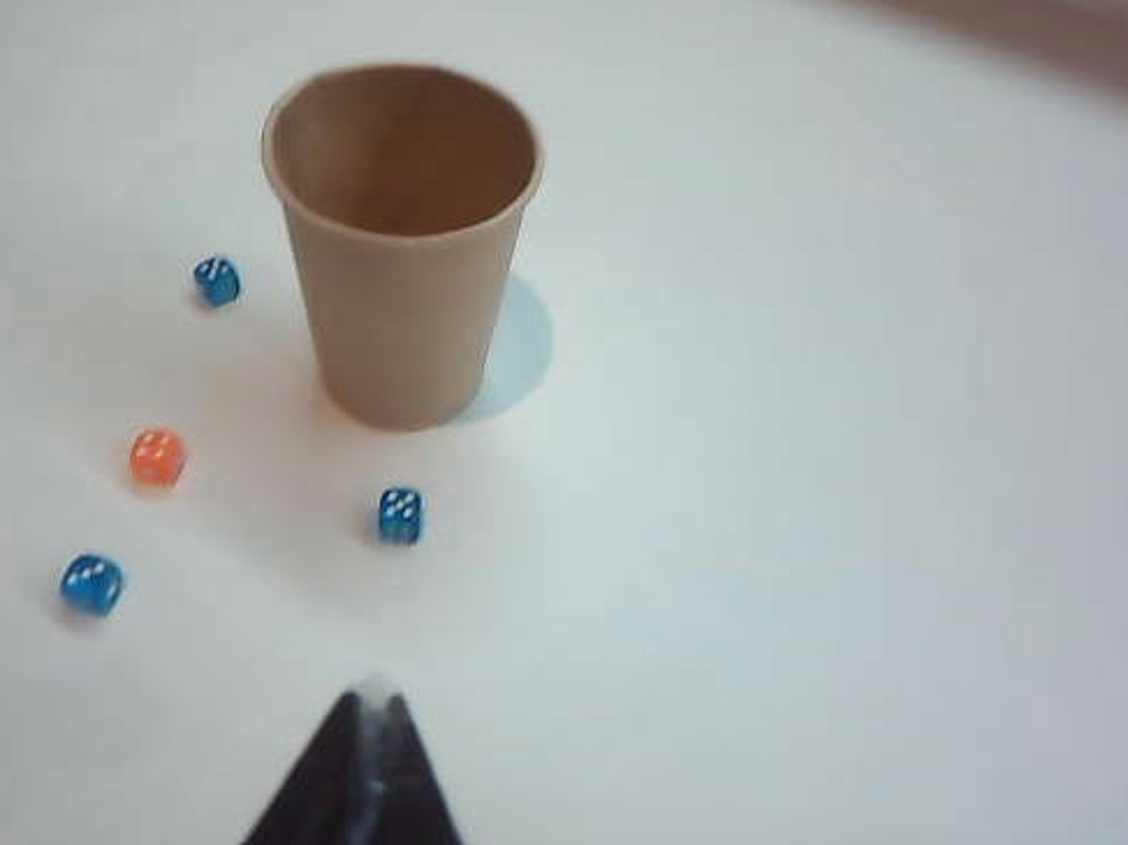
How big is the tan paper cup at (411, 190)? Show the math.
Physical span ≈ 10.4 cm
Endpoints: (377, 65), (469, 400)
Apparent span = sqrt((469 - 377)^2 + (400 - 65)^2) = 347 px
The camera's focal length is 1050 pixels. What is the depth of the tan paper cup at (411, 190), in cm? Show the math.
Depth = focal length * physical span / apparent span = 1050 * 10.4 / 347 = 31.5 cm
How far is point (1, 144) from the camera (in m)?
0.408
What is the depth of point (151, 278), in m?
0.363
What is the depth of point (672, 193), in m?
0.407
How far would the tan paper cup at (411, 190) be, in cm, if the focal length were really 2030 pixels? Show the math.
Depth = focal length * physical span / apparent span = 2030 * 10.4 / 347 = 60.8 cm
